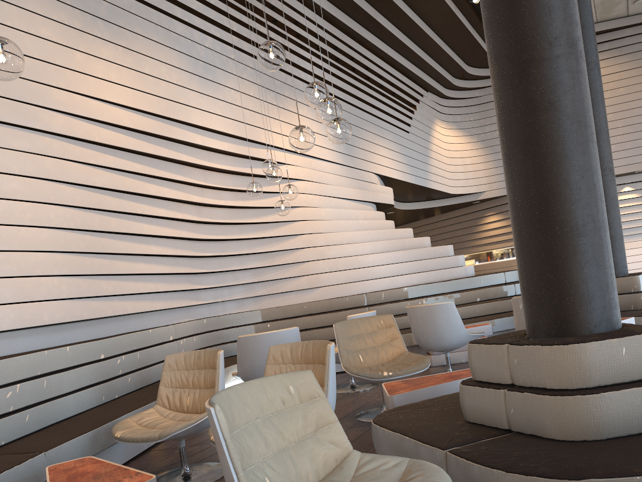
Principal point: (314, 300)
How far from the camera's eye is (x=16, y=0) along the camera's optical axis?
159 inches

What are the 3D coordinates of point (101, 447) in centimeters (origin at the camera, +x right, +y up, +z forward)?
(-140, -96, 364)

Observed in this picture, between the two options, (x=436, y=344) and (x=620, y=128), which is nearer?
(x=436, y=344)

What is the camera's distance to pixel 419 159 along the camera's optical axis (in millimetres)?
11636

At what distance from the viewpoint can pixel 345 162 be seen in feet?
27.9

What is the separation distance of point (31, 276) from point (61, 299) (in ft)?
1.13

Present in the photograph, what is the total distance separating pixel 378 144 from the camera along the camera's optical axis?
975 centimetres

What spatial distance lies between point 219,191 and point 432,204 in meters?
8.88

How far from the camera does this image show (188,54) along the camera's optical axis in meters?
5.63

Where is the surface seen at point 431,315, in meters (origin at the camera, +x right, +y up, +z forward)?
(1.11, -0.14, 5.25)

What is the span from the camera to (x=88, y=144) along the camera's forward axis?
4537 mm

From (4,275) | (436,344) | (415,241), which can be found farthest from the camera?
(415,241)

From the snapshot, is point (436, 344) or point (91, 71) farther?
point (436, 344)

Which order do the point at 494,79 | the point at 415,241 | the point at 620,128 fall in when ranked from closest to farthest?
the point at 494,79
the point at 415,241
the point at 620,128

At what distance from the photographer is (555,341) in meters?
2.16

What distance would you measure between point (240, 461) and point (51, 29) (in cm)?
412

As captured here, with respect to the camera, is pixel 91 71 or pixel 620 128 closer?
pixel 91 71

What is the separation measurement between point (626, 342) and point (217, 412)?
1.51 m

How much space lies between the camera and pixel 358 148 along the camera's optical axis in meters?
9.01

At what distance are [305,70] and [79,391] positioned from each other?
5.61 m

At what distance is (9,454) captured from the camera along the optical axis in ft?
10.5

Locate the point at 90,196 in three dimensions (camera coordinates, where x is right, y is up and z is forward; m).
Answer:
(-1.84, 0.86, 4.54)

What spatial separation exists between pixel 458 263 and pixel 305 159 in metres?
2.85
